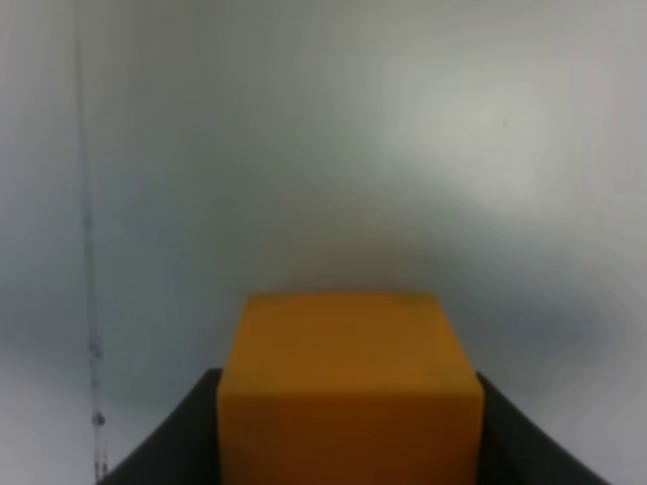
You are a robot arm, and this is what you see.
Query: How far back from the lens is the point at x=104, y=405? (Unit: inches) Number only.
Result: 6.5
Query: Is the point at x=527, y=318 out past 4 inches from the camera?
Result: yes
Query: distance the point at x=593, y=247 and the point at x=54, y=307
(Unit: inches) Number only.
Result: 5.2
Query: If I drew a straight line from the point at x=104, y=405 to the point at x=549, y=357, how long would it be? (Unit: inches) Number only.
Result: 4.6
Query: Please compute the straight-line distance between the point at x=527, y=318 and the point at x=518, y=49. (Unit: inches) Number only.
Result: 2.5
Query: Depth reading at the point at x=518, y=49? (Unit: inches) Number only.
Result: 5.1
